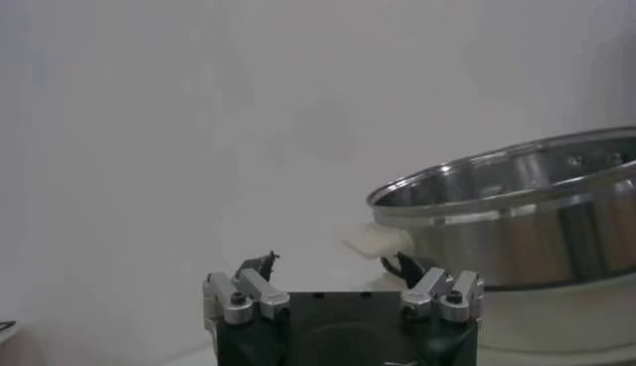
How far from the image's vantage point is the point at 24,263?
0.541m

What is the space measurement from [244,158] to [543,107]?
2.222 ft

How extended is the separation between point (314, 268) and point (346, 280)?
0.072 m

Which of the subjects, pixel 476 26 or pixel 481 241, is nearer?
pixel 481 241

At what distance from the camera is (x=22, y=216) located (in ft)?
1.753

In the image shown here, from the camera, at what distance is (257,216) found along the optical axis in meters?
0.615

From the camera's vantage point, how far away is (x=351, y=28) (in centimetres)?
62.6

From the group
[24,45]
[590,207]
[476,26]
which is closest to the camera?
[590,207]

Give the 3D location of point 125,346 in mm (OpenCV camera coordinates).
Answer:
(-351, 293, 586)

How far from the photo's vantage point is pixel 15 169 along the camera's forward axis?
52.6 centimetres

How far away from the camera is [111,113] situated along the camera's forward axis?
546 mm

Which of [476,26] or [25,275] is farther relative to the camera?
[476,26]

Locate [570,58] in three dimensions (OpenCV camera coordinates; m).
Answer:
(0.584, -0.293, 0.752)

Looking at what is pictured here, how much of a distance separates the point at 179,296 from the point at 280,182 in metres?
0.280

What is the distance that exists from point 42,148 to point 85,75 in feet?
0.459

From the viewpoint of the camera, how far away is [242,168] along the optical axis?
1.974ft

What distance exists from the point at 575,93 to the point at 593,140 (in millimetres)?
515

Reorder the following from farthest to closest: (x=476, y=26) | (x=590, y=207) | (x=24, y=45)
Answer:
(x=476, y=26) > (x=24, y=45) > (x=590, y=207)

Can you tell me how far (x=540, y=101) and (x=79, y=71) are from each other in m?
0.921

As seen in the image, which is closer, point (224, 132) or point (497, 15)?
point (224, 132)

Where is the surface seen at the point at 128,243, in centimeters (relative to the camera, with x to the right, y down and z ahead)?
(-33.6, 10.3, 57.2)

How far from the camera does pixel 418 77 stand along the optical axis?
66.8 centimetres

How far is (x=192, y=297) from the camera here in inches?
23.78
